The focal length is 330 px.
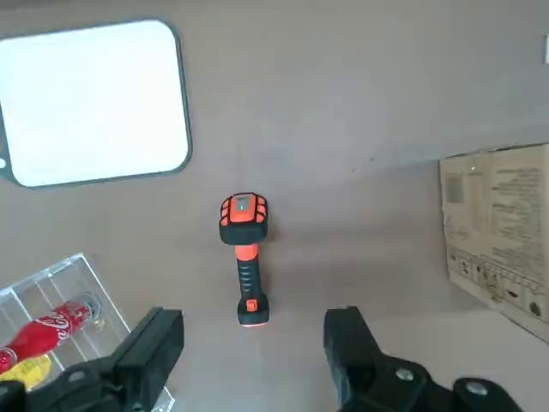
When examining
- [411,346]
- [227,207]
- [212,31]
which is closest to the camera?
[227,207]

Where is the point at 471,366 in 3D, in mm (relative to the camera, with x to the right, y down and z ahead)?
(331, 267, 560)

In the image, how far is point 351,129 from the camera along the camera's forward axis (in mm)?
530

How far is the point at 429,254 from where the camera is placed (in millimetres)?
544

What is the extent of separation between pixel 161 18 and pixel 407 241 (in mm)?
537

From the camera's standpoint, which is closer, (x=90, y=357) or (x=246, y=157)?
(x=246, y=157)

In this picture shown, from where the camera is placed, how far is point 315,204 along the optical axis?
21.37 inches

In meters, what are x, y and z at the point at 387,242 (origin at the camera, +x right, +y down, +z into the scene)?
(0.181, 0.054, 0.544)

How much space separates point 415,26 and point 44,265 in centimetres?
73.5

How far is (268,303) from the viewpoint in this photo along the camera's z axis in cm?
52.0

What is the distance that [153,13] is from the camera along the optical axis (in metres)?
0.526

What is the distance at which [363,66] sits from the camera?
20.48 inches

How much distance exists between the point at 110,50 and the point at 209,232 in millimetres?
336

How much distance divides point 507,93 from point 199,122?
489 millimetres

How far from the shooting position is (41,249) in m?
0.574

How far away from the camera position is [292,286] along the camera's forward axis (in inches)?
21.94

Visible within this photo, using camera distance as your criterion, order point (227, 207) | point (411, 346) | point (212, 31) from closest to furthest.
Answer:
point (227, 207) → point (212, 31) → point (411, 346)

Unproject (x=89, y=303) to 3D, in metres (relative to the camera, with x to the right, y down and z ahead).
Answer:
(-0.316, 0.158, 0.555)

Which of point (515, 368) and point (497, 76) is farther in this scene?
point (515, 368)

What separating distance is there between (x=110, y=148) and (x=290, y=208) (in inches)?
12.41

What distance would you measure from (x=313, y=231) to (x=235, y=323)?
0.208 meters

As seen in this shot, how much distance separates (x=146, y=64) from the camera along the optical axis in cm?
53.2

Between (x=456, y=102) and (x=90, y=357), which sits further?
(x=90, y=357)
